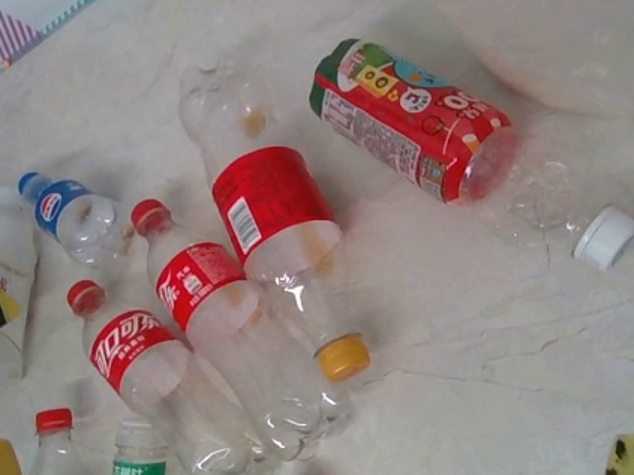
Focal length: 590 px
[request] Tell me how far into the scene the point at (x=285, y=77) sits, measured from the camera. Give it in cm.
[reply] I'd estimate 47.7 cm.
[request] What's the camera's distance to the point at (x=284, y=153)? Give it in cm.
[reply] Its depth is about 39.8 cm.
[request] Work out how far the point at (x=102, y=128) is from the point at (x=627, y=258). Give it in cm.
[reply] Estimated: 49.4 cm.
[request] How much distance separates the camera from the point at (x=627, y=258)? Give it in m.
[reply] I'd say 0.320 m.
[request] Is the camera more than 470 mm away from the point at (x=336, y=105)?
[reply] no
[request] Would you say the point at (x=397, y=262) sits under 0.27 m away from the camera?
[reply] no
